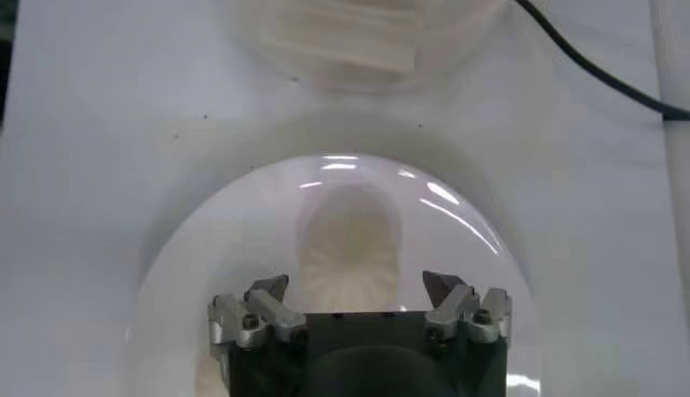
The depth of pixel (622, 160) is 33.6 centimeters.
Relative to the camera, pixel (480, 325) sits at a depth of 14.8 centimeters.
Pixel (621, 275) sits 32.0 centimeters from the camera.
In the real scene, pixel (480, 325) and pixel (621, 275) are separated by 25.9 centimeters, point to point.
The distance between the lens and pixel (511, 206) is 32.0 centimeters.
